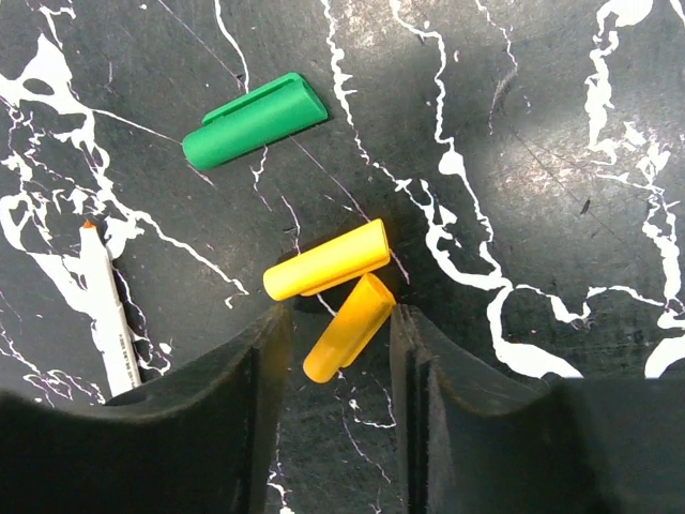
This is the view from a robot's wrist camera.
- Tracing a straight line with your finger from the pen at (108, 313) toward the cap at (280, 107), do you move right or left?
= right
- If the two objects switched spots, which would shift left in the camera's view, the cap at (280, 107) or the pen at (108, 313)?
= the cap
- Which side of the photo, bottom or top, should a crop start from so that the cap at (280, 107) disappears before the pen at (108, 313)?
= top
